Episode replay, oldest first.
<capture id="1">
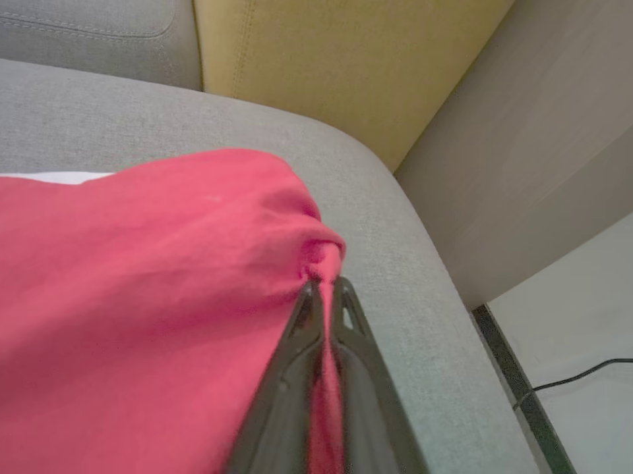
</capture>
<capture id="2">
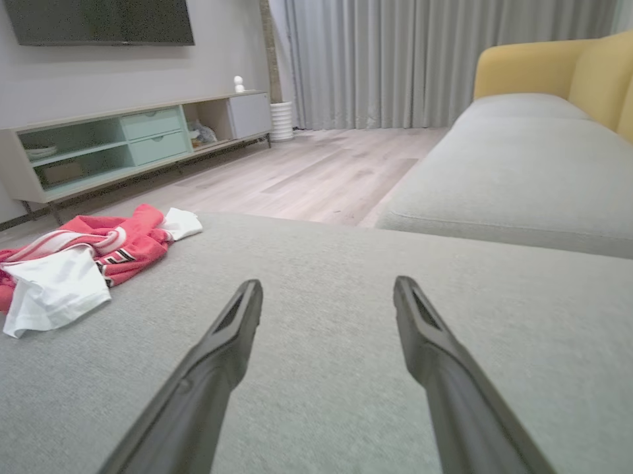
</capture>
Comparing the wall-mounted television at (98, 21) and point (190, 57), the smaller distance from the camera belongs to the wall-mounted television at (98, 21).
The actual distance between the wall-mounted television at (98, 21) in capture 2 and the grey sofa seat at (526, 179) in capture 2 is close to 253.7 centimeters.
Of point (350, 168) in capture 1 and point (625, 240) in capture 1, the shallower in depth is point (350, 168) in capture 1.
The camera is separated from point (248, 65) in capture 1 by 36.9 centimeters.
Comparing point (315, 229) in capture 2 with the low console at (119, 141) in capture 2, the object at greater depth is the low console at (119, 141) in capture 2.
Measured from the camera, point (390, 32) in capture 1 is 34.5 centimeters away.
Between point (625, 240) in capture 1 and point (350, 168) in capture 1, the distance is 47.2 centimeters.
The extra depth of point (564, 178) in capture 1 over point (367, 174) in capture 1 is 5.0 centimeters.
